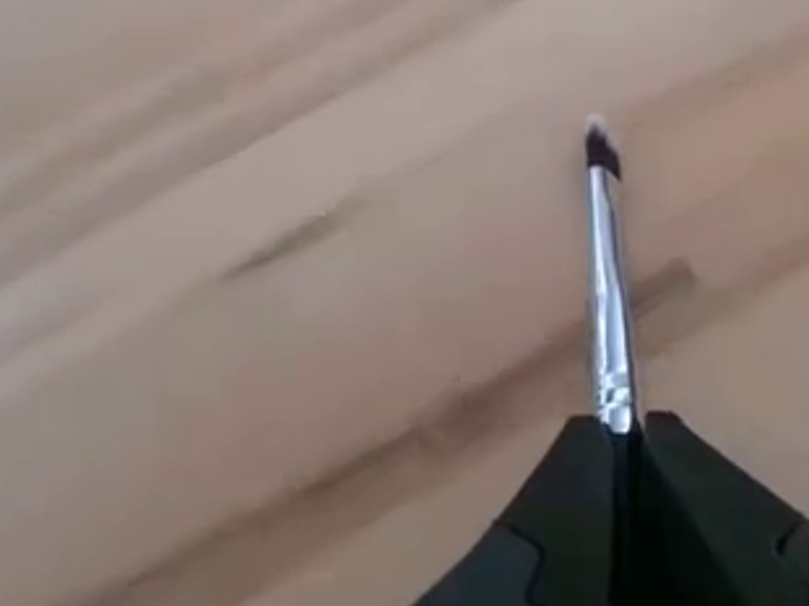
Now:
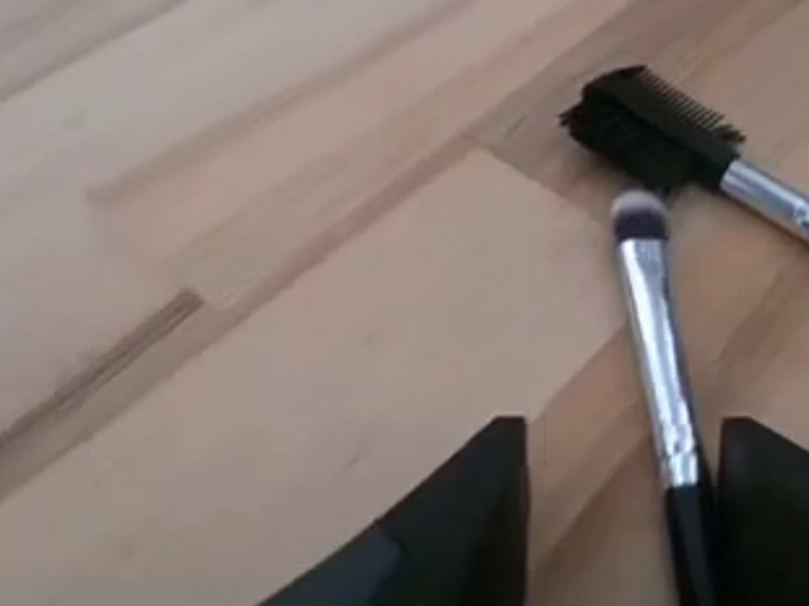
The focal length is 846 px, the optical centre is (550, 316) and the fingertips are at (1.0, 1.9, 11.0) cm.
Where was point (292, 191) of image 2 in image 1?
[786, 168]
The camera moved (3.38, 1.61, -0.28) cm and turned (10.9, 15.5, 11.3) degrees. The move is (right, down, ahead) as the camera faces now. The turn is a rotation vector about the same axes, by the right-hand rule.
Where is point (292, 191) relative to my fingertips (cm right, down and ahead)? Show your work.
In image 1: (786, 168)
Lens distortion: small
With the camera's turn undone = (786, 168) rotated by (-10.9, -15.5, -11.3) degrees = (534, 314)
Parallax in x = 534 - 292 = 242 px
Pixels from centre = 534 - 550 = -16 px
Depth = (focal length × move right - pixels from centre × move ahead) / parallax = (846 × 3.38 - (-16) × (-0.28)) / 242 = (2859.48 - 4.48) / 242 = 2855 / 242 = 11.8 cm
Right of the camera = (x - centre x) × depth / focal length = (292 - 550) × 11.8 / 846 = -3.6 cm
Down from the camera = (y - centre y) × depth / focal length = (191 - 316) × 11.8 / 846 = -1.7 cm
From the fingertips = (right, down, depth) - fingertips = (-3.6, -1.7, 11.8) - (1.0, 1.9, 11.0) = (-4.6, -3.6, 0.8) cm
Would closing now pinch that exact spot? no
